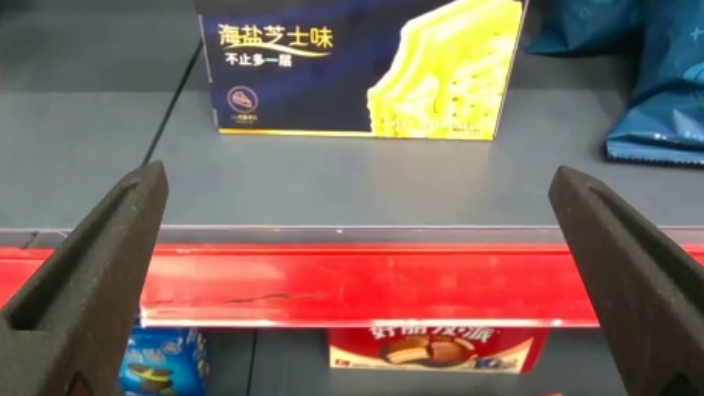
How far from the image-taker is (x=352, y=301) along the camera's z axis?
0.25 metres

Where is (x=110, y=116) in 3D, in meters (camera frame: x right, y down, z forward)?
(-0.158, -0.053, 0.318)

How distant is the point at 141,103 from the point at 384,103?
166mm

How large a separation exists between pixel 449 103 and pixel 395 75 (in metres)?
0.04

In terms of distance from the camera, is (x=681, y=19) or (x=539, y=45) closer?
(x=681, y=19)

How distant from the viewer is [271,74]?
11.58 inches

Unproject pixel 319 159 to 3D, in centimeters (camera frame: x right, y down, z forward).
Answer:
(-2.0, -2.3, 29.7)

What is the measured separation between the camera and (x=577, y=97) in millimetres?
367

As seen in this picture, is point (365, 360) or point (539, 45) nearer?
point (539, 45)

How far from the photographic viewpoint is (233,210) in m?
0.26

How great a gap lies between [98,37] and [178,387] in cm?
39.9

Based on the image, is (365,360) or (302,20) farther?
(365,360)

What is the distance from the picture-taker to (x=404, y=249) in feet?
0.79

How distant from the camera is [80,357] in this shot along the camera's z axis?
0.247 feet

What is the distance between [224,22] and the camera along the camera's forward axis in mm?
271

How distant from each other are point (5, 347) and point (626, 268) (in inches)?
4.07

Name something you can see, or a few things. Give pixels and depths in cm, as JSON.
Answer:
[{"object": "dark blue box", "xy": [360, 34], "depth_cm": 28.3}]

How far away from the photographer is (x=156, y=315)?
249 millimetres
